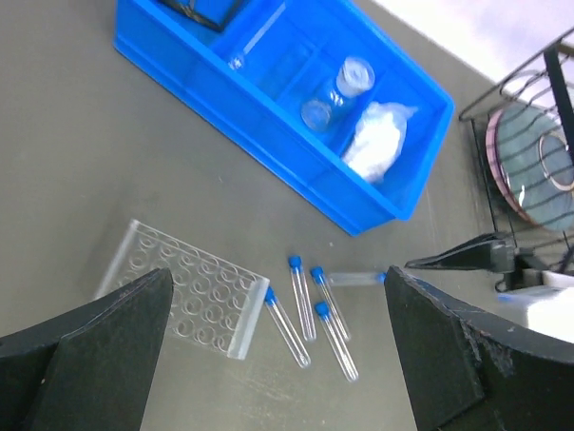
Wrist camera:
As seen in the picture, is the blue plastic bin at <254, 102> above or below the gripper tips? Above.
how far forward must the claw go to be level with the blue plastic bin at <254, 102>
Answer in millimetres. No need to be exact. 230 millimeters.
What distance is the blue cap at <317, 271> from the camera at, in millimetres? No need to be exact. 398 millimeters.
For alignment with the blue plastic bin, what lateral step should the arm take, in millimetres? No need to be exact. 22 millimeters to the left.
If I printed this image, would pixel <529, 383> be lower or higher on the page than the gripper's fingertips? Lower.
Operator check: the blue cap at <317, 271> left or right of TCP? Right.
